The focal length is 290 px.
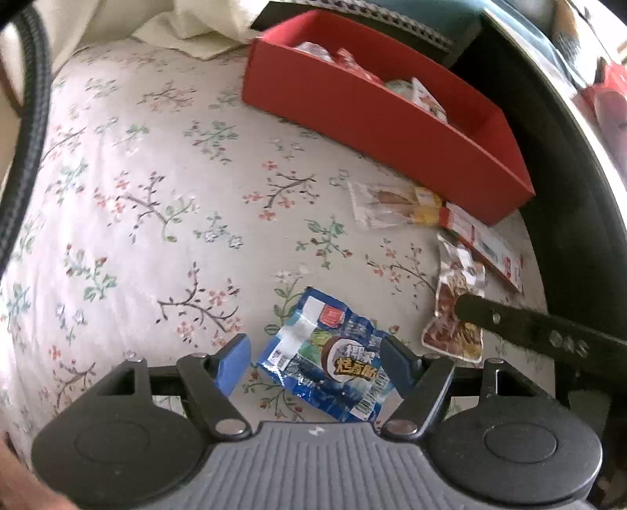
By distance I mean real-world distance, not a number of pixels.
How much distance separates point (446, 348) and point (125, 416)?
21.2cm

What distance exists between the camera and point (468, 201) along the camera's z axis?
24.8 cm

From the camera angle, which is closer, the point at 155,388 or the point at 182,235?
the point at 155,388

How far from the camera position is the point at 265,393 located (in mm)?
166

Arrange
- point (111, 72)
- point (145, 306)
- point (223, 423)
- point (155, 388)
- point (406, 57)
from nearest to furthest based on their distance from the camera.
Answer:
point (223, 423)
point (155, 388)
point (145, 306)
point (111, 72)
point (406, 57)

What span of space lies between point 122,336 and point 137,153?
0.137 m

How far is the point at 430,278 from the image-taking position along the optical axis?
0.747 ft

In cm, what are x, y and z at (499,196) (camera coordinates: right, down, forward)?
(17.3, -7.0, 22.9)

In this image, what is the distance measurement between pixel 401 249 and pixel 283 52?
18.3cm

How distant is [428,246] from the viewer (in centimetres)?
23.7

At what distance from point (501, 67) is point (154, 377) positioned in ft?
1.580

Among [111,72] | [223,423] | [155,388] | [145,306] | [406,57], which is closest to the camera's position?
[223,423]

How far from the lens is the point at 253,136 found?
0.717ft

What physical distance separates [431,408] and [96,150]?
0.269 meters

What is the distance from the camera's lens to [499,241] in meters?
0.264

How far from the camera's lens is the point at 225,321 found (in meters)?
0.173

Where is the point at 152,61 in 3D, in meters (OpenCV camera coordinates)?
(-0.174, -0.223, 0.213)

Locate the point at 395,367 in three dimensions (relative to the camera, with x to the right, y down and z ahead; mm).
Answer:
(33, 40, 113)

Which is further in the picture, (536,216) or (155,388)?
(536,216)

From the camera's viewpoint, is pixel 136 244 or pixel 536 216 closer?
pixel 136 244

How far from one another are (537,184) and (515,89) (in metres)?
0.133

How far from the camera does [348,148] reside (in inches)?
9.60

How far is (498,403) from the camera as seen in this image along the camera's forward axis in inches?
2.48
